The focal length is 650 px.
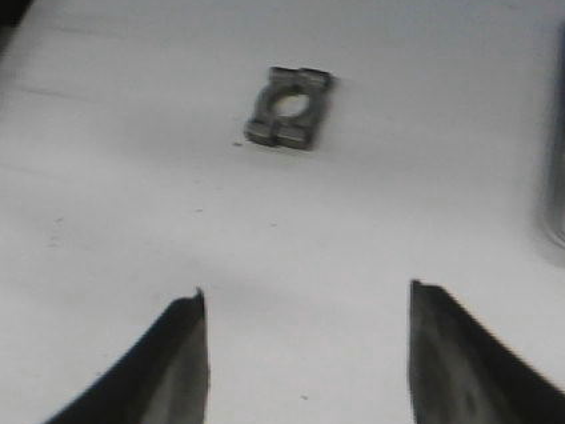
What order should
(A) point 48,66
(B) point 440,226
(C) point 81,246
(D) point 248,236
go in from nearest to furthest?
1. (B) point 440,226
2. (D) point 248,236
3. (C) point 81,246
4. (A) point 48,66

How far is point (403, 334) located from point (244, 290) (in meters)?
0.09

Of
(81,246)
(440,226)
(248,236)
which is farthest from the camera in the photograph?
(81,246)

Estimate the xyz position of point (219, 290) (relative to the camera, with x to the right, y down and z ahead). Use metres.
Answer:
(-0.035, 0.043, 0.367)

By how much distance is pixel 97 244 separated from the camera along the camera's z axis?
399 millimetres

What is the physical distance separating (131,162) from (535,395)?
367mm

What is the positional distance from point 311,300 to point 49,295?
157mm

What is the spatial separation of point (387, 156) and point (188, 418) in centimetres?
29.0

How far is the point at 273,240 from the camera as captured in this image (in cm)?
37.0

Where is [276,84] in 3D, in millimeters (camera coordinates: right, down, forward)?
(-4, -79, 405)

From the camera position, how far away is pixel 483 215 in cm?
34.6

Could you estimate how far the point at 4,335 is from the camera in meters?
0.39

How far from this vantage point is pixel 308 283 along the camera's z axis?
0.35 m

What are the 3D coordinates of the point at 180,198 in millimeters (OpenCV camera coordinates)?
(-62, -9, 398)

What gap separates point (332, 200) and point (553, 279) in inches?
4.77

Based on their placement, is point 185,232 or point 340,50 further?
point 340,50

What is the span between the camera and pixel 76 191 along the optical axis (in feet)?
1.38

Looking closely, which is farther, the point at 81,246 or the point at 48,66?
the point at 48,66

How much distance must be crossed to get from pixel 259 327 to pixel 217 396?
0.04 meters

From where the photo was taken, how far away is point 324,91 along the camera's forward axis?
0.40 metres

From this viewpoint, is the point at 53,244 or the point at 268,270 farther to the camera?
the point at 53,244

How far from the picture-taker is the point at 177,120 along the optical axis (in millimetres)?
424

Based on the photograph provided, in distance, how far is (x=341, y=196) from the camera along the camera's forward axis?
0.37 metres
